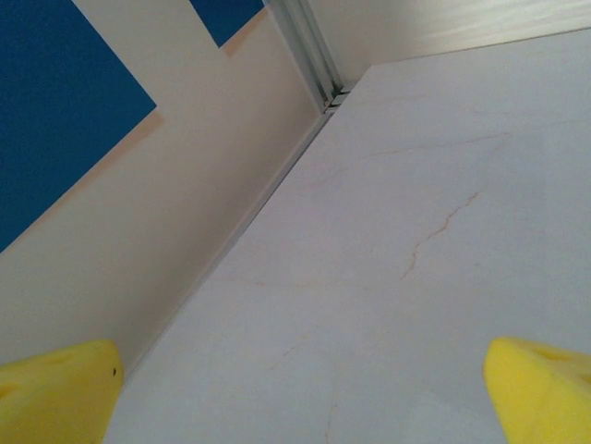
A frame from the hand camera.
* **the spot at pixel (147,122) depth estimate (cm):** 36.4
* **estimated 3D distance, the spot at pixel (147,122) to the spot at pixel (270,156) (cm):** 17.4
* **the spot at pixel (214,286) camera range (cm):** 34.3
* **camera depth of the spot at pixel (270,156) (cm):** 49.4
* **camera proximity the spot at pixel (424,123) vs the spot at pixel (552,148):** spot at pixel (552,148)
